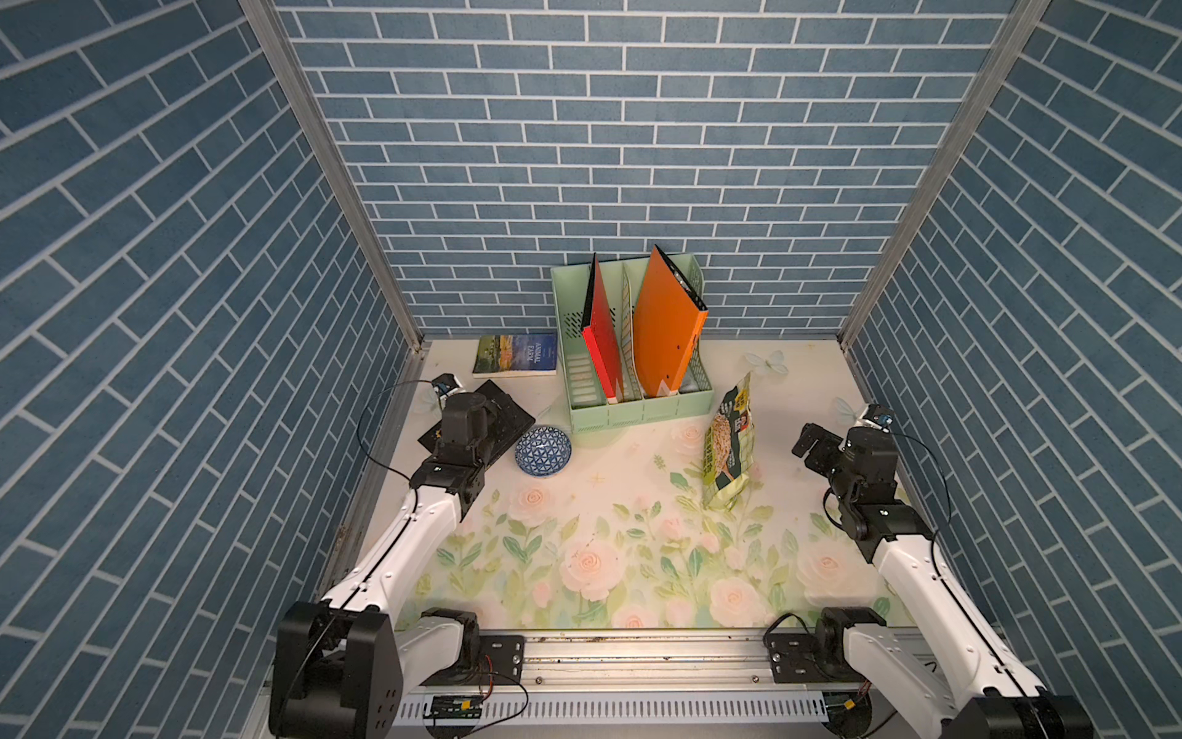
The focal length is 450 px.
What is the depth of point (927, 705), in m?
0.494
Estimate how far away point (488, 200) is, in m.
0.963
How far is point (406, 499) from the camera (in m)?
0.558
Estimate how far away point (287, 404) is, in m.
0.779
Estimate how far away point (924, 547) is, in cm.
54.2
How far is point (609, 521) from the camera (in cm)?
91.0
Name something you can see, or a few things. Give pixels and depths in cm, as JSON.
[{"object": "landscape cover book", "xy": [497, 355], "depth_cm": 118.0}]
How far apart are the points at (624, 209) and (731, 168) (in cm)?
23.1
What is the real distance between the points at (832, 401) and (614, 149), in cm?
76.9
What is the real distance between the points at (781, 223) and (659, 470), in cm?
60.8
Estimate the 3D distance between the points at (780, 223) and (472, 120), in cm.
66.8
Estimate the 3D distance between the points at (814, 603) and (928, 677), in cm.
28.3
